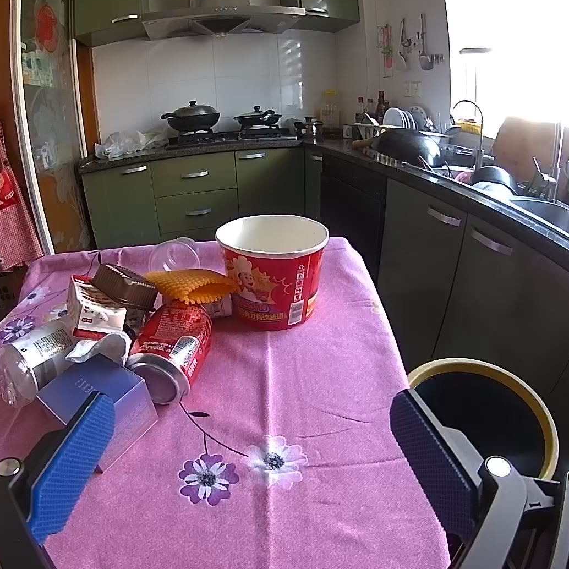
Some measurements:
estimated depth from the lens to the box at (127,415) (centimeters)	25.2
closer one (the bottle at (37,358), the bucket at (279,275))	bottle
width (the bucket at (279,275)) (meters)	0.098
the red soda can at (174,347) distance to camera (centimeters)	29.6
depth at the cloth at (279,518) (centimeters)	20.4
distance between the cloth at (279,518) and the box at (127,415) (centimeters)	14.3
